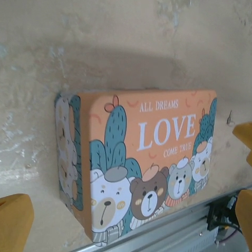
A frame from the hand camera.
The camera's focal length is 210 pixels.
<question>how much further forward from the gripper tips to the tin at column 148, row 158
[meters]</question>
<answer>0.087</answer>
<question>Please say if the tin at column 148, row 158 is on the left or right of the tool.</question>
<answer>right</answer>
